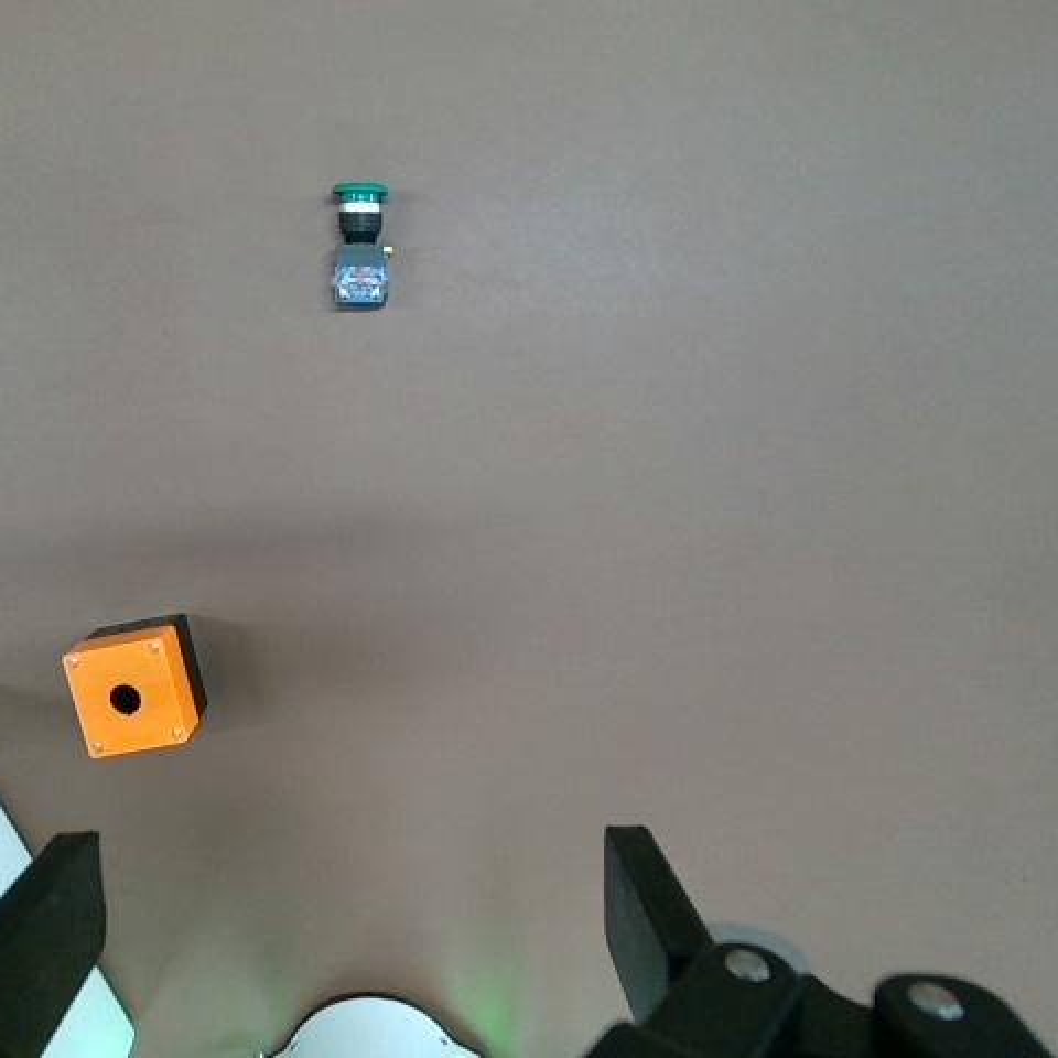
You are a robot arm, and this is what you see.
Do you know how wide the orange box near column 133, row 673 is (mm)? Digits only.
88
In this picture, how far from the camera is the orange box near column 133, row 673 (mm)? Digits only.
590
